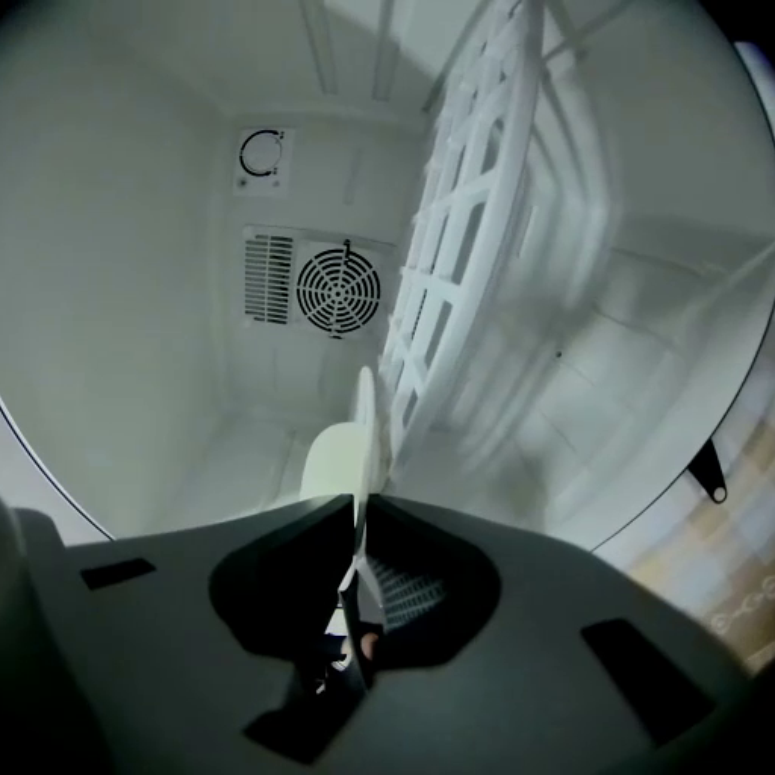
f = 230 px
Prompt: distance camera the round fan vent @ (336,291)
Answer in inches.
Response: 8.0 inches

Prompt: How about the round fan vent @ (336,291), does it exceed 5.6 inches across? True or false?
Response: false

